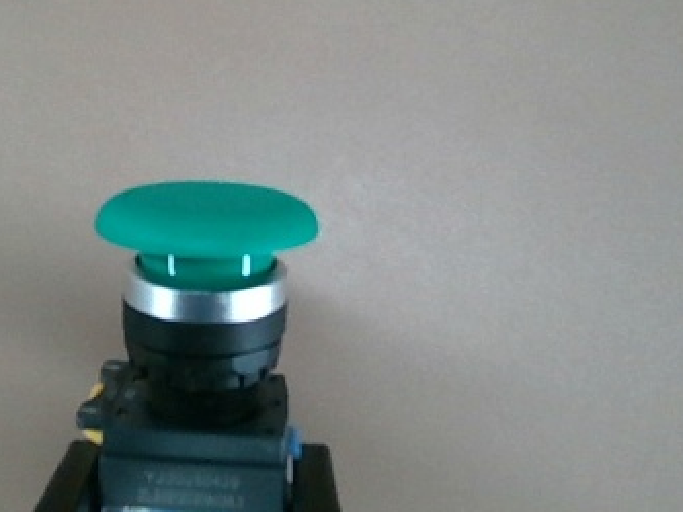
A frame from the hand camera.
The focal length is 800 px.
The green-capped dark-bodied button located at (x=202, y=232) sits 5.5 in from the camera.
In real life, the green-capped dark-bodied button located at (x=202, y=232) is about 1.6 in long.
